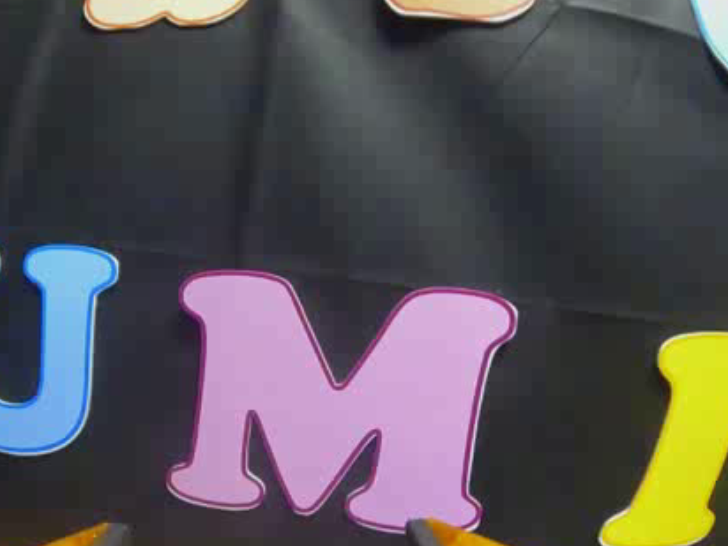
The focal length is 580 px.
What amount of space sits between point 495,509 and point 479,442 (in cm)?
9.1

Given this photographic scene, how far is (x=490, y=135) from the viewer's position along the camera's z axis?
587mm

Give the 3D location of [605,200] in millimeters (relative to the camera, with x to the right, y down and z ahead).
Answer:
(263, -87, 568)

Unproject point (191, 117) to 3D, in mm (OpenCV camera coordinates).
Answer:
(-194, -206, 610)

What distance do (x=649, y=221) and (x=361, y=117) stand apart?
33.9 centimetres

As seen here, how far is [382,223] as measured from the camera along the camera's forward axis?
1.913 ft

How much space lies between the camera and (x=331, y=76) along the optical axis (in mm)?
601

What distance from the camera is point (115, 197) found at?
0.609 metres

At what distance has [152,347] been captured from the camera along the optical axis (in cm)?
59.5

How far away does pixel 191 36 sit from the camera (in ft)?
2.033

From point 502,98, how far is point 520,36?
0.099 meters

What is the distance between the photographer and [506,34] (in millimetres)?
596

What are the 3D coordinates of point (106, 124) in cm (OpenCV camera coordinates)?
(-30.7, -21.0, 61.7)

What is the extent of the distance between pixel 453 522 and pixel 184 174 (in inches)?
20.86

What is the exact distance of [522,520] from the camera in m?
0.548

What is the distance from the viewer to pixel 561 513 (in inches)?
21.40

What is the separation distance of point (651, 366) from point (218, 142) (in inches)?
21.66

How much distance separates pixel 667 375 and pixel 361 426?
1.103ft
